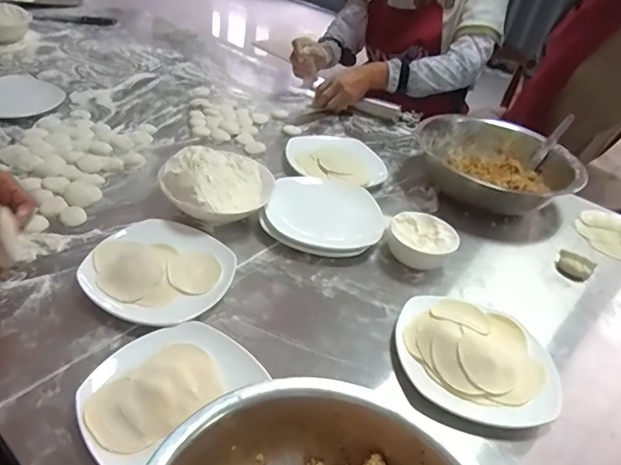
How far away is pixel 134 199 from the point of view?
0.726 metres

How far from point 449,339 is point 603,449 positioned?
186 mm

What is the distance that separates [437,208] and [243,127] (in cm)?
41.1

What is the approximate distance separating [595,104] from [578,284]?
591 mm

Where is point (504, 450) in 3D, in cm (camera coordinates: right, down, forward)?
(19.6, 22.5, 50.8)

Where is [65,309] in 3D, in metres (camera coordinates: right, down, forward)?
(-0.290, 0.091, 0.537)

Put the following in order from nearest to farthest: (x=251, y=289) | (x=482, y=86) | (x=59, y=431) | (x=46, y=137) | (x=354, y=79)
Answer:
(x=59, y=431) → (x=251, y=289) → (x=46, y=137) → (x=354, y=79) → (x=482, y=86)

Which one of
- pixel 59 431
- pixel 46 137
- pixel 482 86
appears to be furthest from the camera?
pixel 482 86

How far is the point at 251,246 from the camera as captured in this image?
0.702 meters

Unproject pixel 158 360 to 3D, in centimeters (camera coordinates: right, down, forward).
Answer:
(-16.2, 13.7, 49.0)

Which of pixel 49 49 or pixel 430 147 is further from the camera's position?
pixel 49 49

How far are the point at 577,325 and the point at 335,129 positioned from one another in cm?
58.9

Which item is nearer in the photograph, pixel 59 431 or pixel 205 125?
pixel 59 431

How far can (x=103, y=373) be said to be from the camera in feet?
1.539

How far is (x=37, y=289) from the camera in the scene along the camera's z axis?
55.4cm

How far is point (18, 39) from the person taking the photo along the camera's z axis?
1.170 m

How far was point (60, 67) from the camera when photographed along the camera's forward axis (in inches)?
43.14

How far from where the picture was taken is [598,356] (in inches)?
25.80

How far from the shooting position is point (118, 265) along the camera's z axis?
586mm

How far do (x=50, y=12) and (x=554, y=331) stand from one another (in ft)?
5.132

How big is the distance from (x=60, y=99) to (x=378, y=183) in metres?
0.648

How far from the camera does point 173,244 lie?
0.628 metres

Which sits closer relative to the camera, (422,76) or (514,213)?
(514,213)
